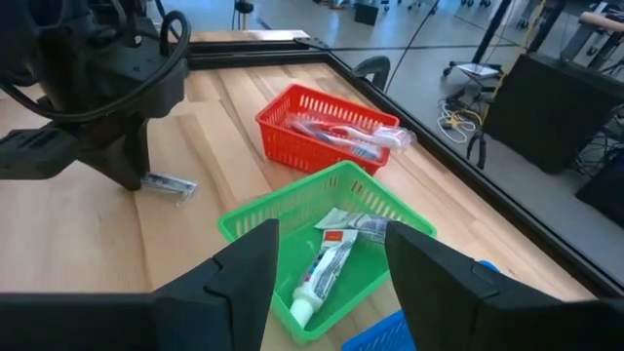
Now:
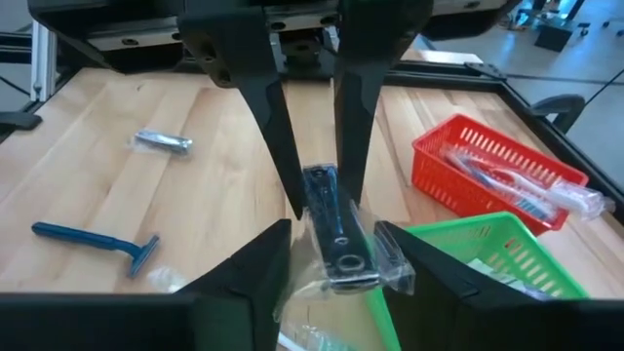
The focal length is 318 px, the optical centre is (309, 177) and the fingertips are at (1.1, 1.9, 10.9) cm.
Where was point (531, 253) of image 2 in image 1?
[371, 191]
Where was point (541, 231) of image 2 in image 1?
[374, 170]
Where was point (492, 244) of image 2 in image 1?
[342, 191]
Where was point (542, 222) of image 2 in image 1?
[373, 162]
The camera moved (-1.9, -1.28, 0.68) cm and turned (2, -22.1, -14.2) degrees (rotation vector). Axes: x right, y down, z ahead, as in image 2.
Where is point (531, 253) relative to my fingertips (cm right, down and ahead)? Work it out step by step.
Same point in image 1: (371, 191)
Lens distortion: small, but the shift is too small to rely on once the turn is undone
Depth by eye ≈ 25.9 cm
Right of the camera ≈ 18.4 cm
Down from the camera ≈ 6.3 cm
From the fingertips = (right, down, depth) − fingertips = (18.4, 6.3, 25.9) − (1.1, 1.9, 10.9) = (17.3, 4.4, 15.0) cm
Between the fingers? no
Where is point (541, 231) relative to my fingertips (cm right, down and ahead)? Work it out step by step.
Same point in image 1: (374, 170)
Lens distortion: small, but the shift is too small to rely on once the turn is undone
Depth by eye ≈ 28.0 cm
Right of the camera ≈ 20.7 cm
Down from the camera ≈ 4.9 cm
From the fingertips = (right, down, depth) − fingertips = (20.7, 4.9, 28.0) − (1.1, 1.9, 10.9) = (19.6, 3.0, 17.1) cm
Between the fingers? no
